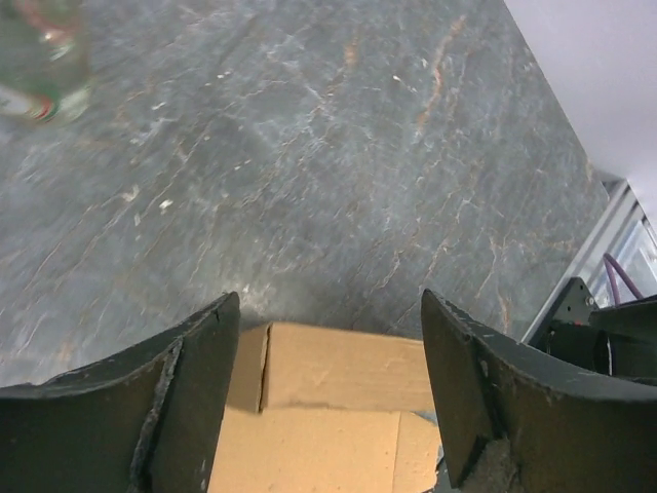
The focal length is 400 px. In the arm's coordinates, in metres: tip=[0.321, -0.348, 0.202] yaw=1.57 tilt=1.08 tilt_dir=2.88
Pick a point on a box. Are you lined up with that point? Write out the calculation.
Box: at (320, 420)
Going straight down, the gripper lands at: (225, 305)
Error right in the image: about 0.085 m
Error up in the image: about -0.098 m
Image right, in the arm's axes = (cos(yaw), sin(yaw)) = (cos(1.57), sin(1.57)) = (0.001, 1.000)
Image up, in the arm's axes = (-sin(yaw), cos(yaw)) = (-1.000, 0.001)
Move = error right * image right + error up * image up = 0.085 * (0.001, 1.000) + (-0.098) * (-1.000, 0.001) = (0.098, 0.085) m
Goal = tip + move = (0.321, -0.348) + (0.098, 0.085) = (0.419, -0.263) m
Length of the move = sqrt(0.098^2 + 0.085^2) = 0.130 m
Lined up (within 0.02 m)? 0.130 >= 0.02, so no
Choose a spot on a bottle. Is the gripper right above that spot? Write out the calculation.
Bottle: at (44, 43)
Going straight down, the gripper lands at: (225, 305)
Error right in the image: about -0.111 m
Error up in the image: about 0.120 m
Image right, in the arm's axes = (cos(yaw), sin(yaw)) = (cos(1.57), sin(1.57)) = (0.001, 1.000)
Image up, in the arm's axes = (-sin(yaw), cos(yaw)) = (-1.000, 0.001)
Move = error right * image right + error up * image up = -0.111 * (0.001, 1.000) + 0.120 * (-1.000, 0.001) = (-0.120, -0.111) m
Goal = tip + move = (0.321, -0.348) + (-0.120, -0.111) = (0.201, -0.459) m
Length of the move = sqrt((-0.120)^2 + (-0.111)^2) = 0.163 m
Lined up (within 0.02 m)? 0.163 >= 0.02, so no
